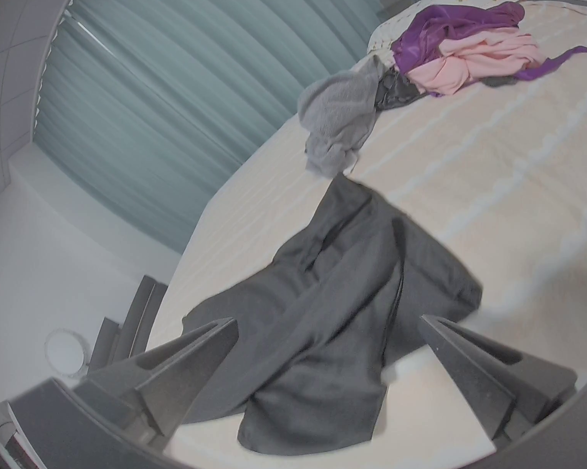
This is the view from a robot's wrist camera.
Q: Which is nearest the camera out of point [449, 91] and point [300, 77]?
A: Point [449, 91]
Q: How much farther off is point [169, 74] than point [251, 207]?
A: Around 52.7 cm
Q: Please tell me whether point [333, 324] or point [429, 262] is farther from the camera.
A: Point [333, 324]
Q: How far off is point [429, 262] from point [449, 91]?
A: Around 28.9 cm
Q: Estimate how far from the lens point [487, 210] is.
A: Around 11.6 cm
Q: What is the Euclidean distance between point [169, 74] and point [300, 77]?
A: Around 97.6 cm
